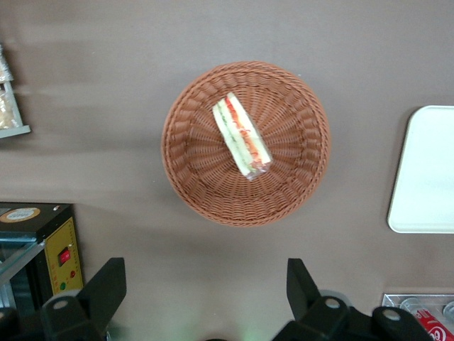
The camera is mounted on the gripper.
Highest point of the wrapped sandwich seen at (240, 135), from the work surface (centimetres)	13.7
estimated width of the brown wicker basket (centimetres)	28.9
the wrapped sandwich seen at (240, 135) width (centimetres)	5.2
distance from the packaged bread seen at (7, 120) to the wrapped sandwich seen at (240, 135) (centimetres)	40.9
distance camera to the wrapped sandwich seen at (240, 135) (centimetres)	43.1
